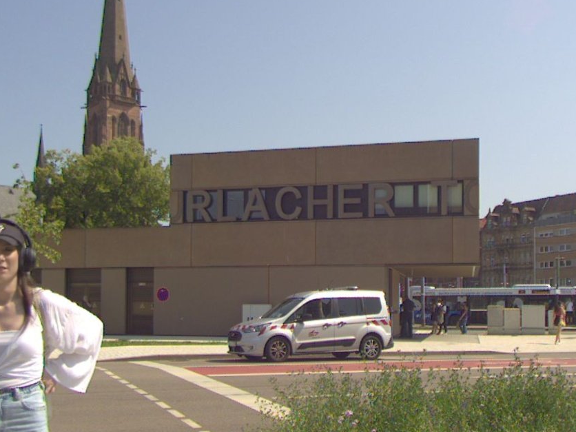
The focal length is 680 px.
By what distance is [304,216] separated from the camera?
91.1 ft

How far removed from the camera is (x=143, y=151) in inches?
3095

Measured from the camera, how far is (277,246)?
2792 centimetres

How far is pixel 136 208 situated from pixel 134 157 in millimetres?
5676

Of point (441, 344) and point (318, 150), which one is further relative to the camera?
point (318, 150)

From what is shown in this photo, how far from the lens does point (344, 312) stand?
17435mm

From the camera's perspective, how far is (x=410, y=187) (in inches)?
1066

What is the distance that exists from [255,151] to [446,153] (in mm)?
7772

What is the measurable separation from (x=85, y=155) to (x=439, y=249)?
5811 cm

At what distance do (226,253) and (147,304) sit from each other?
4201 millimetres

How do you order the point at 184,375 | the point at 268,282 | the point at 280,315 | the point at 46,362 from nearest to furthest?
the point at 46,362
the point at 184,375
the point at 280,315
the point at 268,282

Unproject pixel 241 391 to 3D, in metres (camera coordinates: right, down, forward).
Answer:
(-0.71, 2.55, 10.07)

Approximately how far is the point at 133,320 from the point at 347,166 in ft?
37.1

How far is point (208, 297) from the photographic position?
93.6 feet

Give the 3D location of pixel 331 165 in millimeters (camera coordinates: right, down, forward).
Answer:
(1747, -1931, 27787)

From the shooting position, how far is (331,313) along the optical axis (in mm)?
17271

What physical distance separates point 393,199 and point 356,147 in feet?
8.19

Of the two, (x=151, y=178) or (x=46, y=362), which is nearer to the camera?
(x=46, y=362)

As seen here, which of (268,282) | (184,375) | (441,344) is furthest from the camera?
(268,282)

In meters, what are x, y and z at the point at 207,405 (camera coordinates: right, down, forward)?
(-1.10, 2.48, 9.10)

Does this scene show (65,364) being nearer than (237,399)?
Yes

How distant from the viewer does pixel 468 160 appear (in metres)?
26.4

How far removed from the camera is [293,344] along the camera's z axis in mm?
16695
